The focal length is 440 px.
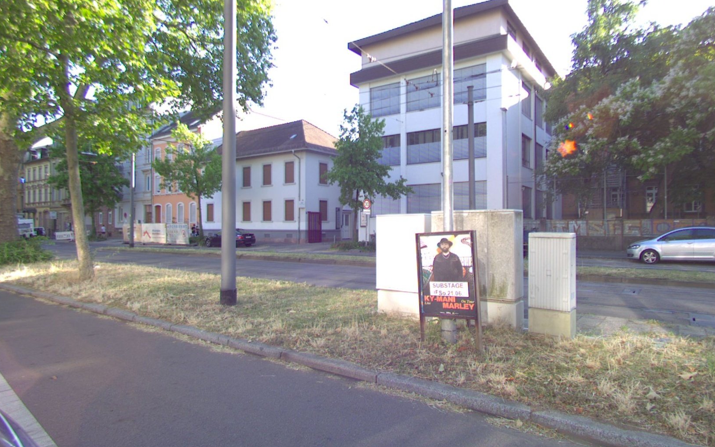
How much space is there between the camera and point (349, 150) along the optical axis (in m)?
26.3

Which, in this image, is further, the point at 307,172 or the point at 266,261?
the point at 307,172

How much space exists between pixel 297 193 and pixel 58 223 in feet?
163

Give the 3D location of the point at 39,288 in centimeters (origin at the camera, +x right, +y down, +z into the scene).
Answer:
(-703, 139, 967)

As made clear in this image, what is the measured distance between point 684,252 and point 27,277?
900 inches

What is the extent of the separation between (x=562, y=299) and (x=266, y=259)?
44.7ft

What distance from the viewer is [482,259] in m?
4.37

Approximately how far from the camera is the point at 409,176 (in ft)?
102

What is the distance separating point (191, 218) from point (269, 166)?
519 inches

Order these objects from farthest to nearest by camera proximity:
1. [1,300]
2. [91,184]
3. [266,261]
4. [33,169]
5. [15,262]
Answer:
1. [33,169]
2. [91,184]
3. [266,261]
4. [15,262]
5. [1,300]

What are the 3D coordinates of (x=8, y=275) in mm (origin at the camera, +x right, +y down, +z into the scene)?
(-9692, 1390, 12121)

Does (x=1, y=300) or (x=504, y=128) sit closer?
(x=1, y=300)

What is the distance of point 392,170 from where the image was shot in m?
27.5

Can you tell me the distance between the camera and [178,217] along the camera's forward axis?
158 feet

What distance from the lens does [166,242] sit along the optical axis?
39.0m

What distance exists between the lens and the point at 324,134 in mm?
44449

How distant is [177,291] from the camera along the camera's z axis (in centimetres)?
841

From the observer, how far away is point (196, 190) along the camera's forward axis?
3823 centimetres

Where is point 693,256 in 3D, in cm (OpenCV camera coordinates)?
(1358, 128, 1761)

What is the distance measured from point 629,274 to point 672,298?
9.81 feet

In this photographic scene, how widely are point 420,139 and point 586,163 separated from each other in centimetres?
1082

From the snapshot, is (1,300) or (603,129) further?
(603,129)

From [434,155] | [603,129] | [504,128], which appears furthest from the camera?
[434,155]
